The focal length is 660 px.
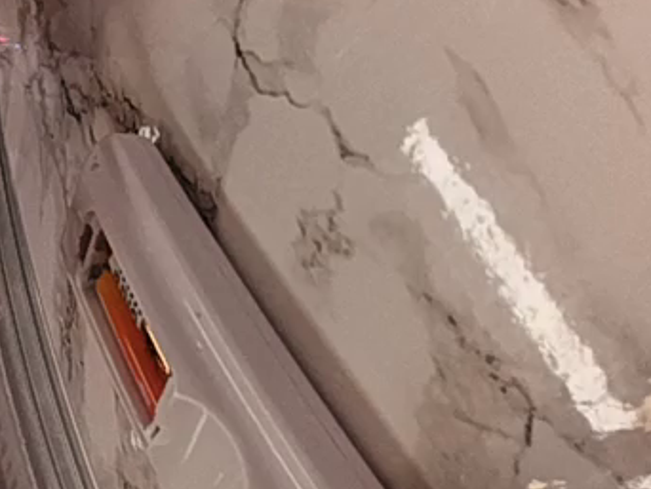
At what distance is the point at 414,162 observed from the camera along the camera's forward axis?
0.356ft

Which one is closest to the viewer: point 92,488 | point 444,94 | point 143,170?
point 444,94

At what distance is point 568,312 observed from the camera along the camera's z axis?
8.8 centimetres

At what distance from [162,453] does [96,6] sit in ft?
0.52

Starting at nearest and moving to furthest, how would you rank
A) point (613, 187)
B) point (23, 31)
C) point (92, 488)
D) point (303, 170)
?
point (613, 187)
point (303, 170)
point (92, 488)
point (23, 31)

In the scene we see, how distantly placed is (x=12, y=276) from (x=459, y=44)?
252 millimetres

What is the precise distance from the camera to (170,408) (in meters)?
0.13

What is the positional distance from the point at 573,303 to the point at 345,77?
60 millimetres

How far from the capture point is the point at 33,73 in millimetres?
263

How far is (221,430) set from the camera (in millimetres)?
116

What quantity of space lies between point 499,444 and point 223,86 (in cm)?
10.1

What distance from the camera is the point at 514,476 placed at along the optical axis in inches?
3.68

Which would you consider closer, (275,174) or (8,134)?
(275,174)

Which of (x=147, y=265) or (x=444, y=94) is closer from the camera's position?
(x=444, y=94)

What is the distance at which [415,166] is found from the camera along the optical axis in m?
0.11

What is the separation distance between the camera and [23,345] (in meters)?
0.27

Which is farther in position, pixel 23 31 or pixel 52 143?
pixel 23 31

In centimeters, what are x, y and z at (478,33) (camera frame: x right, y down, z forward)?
(2.4, -3.3, 9.8)

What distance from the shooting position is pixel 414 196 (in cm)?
10.8

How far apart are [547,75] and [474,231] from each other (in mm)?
26

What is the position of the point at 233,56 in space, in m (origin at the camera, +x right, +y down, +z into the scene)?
(-0.022, -0.044, 0.147)

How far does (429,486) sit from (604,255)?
0.05 meters

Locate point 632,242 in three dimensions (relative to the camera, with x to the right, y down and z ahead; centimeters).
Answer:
(4.1, 0.0, 8.1)
